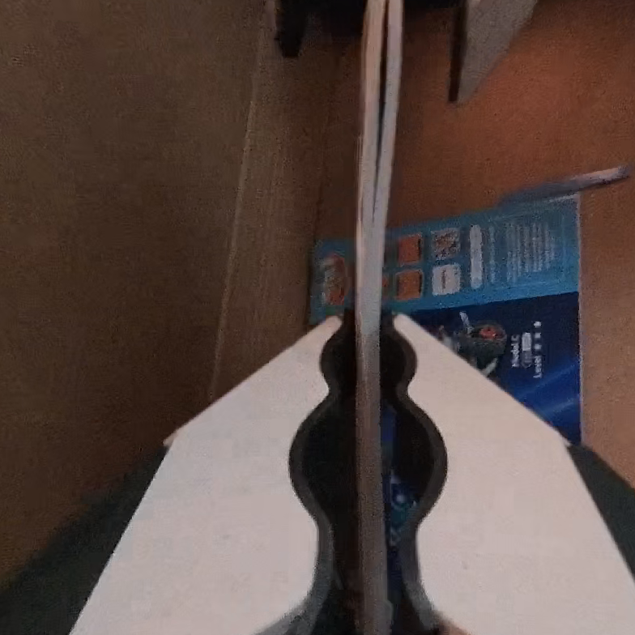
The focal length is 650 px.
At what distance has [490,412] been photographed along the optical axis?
9.9 centimetres

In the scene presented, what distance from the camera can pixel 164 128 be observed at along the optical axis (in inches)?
9.13

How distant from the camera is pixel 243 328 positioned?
0.27 m

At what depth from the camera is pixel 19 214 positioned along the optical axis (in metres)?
0.18

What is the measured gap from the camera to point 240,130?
278 millimetres

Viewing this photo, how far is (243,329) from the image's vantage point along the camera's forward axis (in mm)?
273

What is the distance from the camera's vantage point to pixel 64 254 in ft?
0.63

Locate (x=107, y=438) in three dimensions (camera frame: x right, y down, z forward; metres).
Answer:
(-0.066, 0.040, 0.209)

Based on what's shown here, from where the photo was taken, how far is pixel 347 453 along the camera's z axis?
188 mm

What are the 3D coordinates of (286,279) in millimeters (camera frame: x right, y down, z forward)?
(-14, -15, 302)

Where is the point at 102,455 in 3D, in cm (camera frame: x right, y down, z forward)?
(-6.7, 4.5, 20.7)

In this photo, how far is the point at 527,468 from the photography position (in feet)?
0.28
